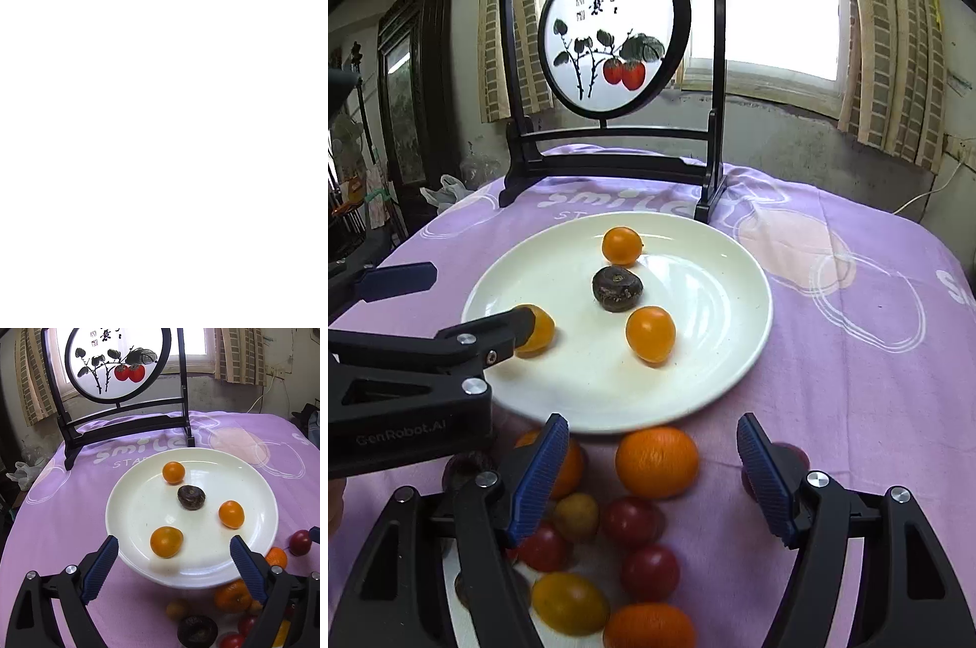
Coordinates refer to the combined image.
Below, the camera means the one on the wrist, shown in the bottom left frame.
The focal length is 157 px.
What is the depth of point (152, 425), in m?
0.39
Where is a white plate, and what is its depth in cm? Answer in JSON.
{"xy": [125, 494], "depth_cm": 25.5}
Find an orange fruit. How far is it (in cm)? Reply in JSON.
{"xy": [166, 541], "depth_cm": 17.7}
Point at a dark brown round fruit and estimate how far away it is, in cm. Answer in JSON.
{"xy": [191, 497], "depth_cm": 22.7}
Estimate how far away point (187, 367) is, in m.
0.71
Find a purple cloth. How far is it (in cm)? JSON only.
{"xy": [303, 486], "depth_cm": 25.1}
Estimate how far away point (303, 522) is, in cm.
20.4
